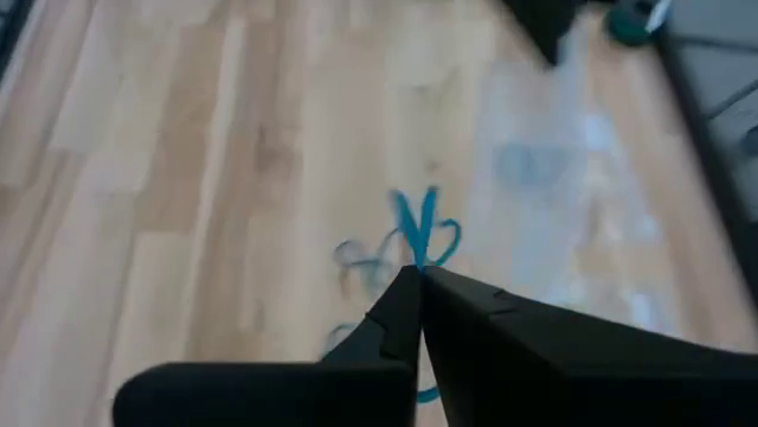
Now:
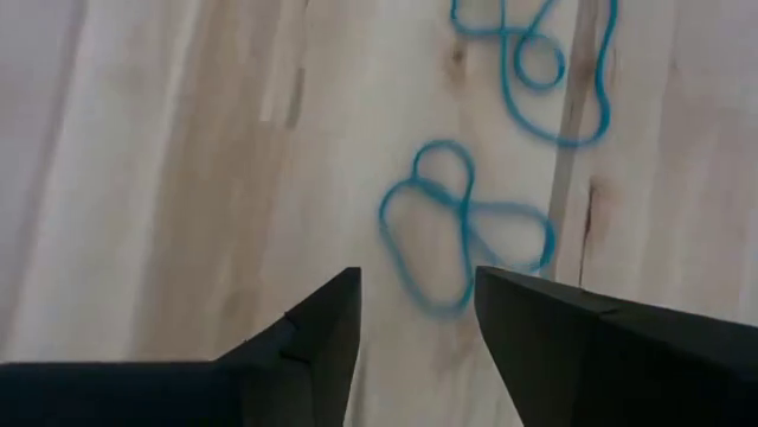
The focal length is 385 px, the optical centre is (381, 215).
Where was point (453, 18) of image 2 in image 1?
[340, 256]
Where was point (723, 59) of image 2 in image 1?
[473, 257]
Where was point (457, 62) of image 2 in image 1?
[346, 279]
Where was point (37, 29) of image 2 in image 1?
[96, 299]
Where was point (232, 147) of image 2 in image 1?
[225, 350]
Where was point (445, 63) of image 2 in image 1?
[340, 281]
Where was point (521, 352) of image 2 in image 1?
on the gripper
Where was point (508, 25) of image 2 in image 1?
[369, 256]
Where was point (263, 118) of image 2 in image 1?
[242, 329]
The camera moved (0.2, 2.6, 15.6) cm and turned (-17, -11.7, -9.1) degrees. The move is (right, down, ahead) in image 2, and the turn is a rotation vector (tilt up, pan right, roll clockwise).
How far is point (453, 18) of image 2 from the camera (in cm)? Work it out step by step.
In image 1: (340, 256)
Lens distortion: small
Without the rotation = (340, 256) rotated by (17, 11.7, 9.1) degrees = (422, 140)
Parallax in y = 140 - 18 = 122 px
Pixels from centre = 140 - 215 = -75 px
Depth = (focal length · move down - pixels from centre · move ahead) / parallax = (385 · 2.6 - (-75) · 15.6) / 122 = (1001 - (-1170)) / 122 = 2171 / 122 = 17.8 cm
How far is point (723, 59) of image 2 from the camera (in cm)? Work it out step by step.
In image 1: (473, 257)
Lens distortion: small
Without the rotation = (473, 257) rotated by (17, 11.7, 9.1) degrees = (564, 163)
Parallax in x = 564 - 723 = -159 px
Pixels from centre = 564 - 381 = 183 px
Depth = (focal length · move right - pixels from centre · move ahead) / parallax = (385 · 0.2 - 183 · 15.6) / (-159) = (77 - 2854.8) / (-159) = -2777.8 / (-159) = 17.5 cm
